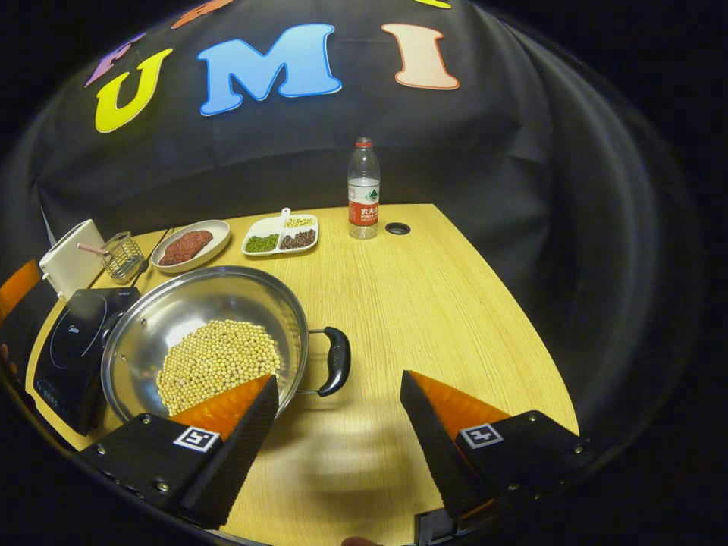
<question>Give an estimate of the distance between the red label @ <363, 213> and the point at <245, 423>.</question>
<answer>43.5 centimetres.</answer>
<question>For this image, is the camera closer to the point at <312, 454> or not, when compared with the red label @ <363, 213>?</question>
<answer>Yes.</answer>
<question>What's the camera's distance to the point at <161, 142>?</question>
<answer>38.9 centimetres.</answer>
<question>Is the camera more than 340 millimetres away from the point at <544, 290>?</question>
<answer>Yes.</answer>
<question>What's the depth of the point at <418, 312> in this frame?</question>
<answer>33.5 centimetres.</answer>
